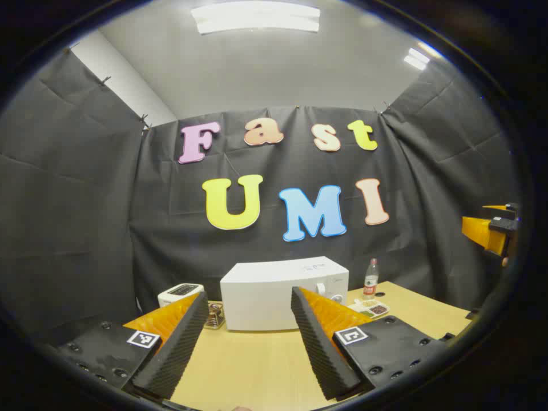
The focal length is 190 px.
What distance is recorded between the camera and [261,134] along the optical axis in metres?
1.142

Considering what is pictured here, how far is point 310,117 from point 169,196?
1162 millimetres

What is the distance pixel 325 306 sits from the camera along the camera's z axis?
109 millimetres

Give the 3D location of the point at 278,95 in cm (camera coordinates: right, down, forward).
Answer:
(13.6, -180.1, 219.4)

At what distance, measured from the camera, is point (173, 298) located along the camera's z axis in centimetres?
53.0

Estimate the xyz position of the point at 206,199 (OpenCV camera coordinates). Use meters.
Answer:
(-0.381, -0.040, 0.982)

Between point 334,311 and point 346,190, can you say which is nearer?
point 334,311

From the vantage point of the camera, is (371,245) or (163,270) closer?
(163,270)

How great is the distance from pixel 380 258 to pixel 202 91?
9.753ft

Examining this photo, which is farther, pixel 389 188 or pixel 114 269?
pixel 389 188

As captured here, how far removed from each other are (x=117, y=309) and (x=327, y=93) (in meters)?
3.276

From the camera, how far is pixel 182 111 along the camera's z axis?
235.4 cm

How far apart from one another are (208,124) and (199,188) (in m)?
0.588

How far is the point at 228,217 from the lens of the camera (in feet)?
3.142

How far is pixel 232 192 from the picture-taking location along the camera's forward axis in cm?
101.0

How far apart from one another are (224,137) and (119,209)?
34.26 inches

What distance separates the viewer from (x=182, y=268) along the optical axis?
2.810 ft

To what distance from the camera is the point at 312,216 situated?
1.003 m

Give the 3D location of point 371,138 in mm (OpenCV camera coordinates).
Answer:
(784, -586, 1200)

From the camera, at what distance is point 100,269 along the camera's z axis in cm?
54.8

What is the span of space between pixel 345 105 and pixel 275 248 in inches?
101.07

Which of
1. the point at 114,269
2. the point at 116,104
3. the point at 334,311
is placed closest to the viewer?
the point at 334,311

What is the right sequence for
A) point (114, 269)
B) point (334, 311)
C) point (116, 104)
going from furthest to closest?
point (116, 104), point (114, 269), point (334, 311)
